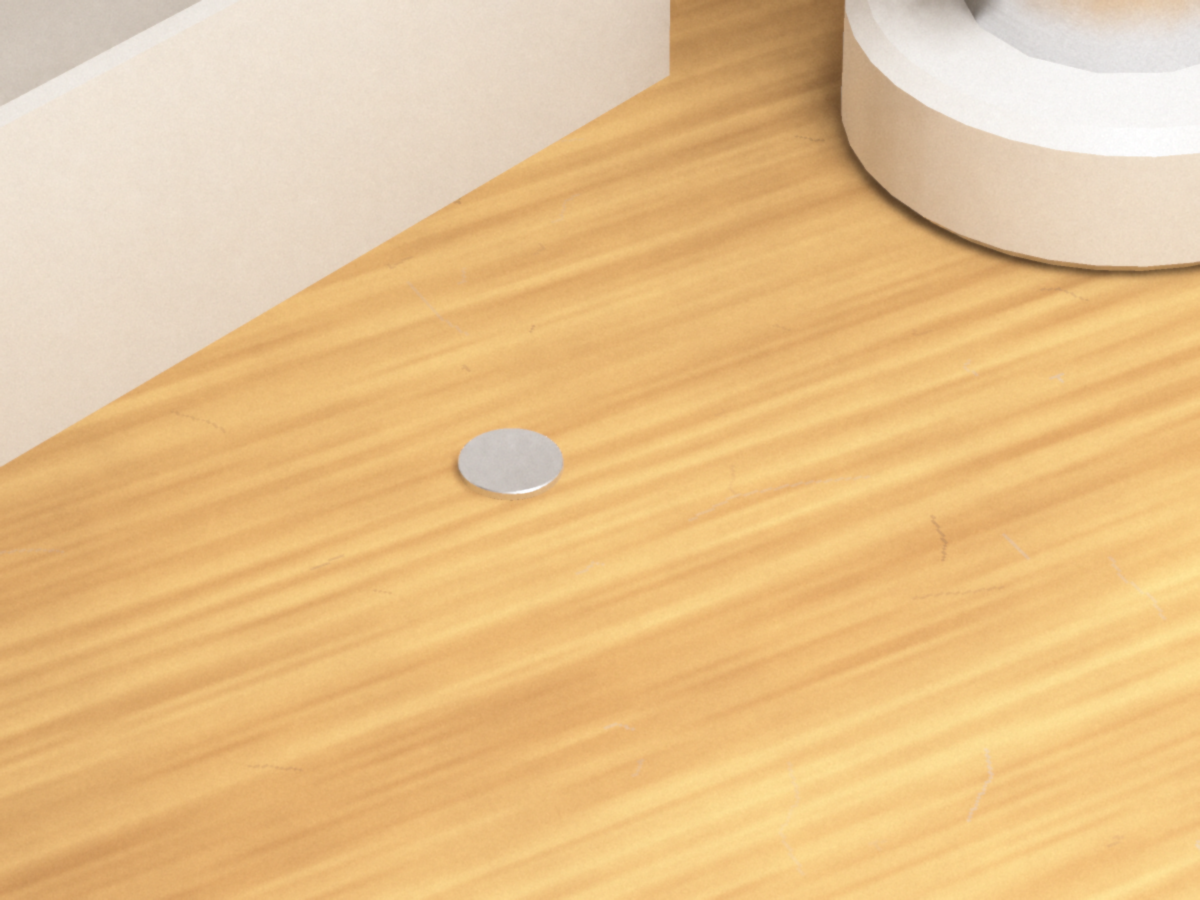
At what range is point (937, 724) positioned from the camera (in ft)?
2.740

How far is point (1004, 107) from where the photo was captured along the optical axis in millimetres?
930

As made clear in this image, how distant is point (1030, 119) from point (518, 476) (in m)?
0.130

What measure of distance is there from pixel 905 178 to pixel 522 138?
0.082 metres

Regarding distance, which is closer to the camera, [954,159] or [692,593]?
[692,593]

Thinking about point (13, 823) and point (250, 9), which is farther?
point (250, 9)

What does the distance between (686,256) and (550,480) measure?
0.267 feet

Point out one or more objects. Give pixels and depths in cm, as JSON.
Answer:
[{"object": "coin", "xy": [510, 464], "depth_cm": 89.2}]

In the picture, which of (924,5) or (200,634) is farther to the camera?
(924,5)

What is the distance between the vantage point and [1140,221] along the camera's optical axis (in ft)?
3.061

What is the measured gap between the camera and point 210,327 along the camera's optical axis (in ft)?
3.031

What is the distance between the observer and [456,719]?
2.744 feet

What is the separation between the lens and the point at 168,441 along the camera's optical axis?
2.956ft

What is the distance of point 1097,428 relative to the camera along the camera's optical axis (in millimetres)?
904

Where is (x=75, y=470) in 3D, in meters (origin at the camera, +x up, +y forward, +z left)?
(-0.004, 0.894, 0.101)

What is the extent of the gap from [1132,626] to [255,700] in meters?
0.162

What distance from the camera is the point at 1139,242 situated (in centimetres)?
93.6

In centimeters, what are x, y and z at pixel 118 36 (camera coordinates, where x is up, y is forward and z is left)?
(9.0, 101.0, 10.5)
